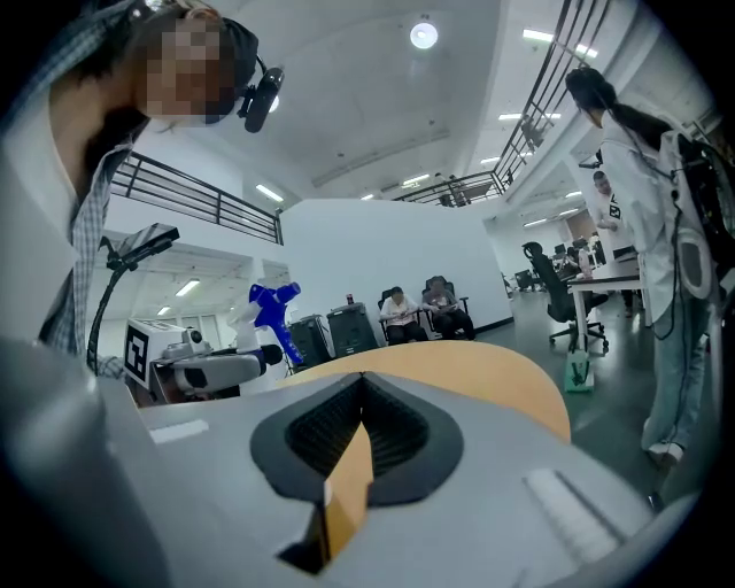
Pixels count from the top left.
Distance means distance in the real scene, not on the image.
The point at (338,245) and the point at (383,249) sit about 0.77 meters from each other.
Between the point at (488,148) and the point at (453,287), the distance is 5.32 meters.
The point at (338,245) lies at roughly 2.84 meters from the camera.
